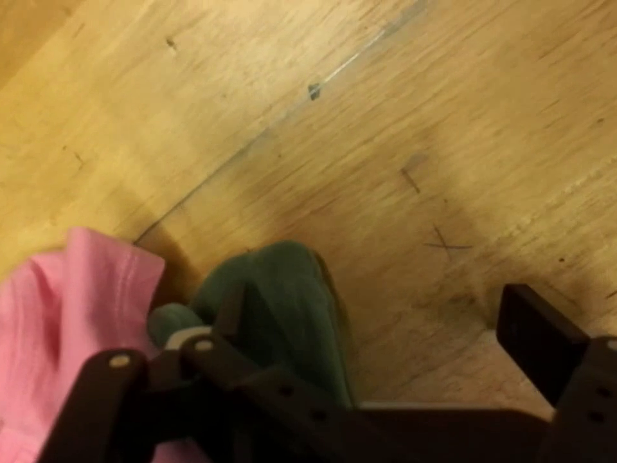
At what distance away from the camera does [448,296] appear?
0.558 ft

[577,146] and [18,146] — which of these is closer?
[577,146]

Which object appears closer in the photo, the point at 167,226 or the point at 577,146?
the point at 577,146

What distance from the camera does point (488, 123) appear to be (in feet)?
0.518

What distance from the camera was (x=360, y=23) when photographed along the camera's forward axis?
6.15 inches

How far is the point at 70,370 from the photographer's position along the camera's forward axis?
154mm

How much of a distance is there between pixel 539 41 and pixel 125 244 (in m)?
0.153

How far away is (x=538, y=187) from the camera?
16.0 centimetres

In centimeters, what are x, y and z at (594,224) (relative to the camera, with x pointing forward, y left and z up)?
(16.0, -9.4, 0.2)

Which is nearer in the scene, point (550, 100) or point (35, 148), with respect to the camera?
point (550, 100)

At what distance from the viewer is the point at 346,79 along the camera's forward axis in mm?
160

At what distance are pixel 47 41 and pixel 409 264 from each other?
0.508ft

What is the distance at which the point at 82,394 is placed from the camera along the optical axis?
9.4 cm

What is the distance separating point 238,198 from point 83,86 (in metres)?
0.071

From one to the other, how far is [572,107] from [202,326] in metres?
0.144

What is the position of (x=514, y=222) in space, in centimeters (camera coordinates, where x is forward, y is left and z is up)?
(16.3, -6.9, 0.3)

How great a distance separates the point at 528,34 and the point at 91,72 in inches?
5.88

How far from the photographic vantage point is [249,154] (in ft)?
0.553

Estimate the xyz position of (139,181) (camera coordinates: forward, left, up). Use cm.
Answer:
(17.5, 6.4, 1.9)

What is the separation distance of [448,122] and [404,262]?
50 mm

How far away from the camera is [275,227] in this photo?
0.566 feet
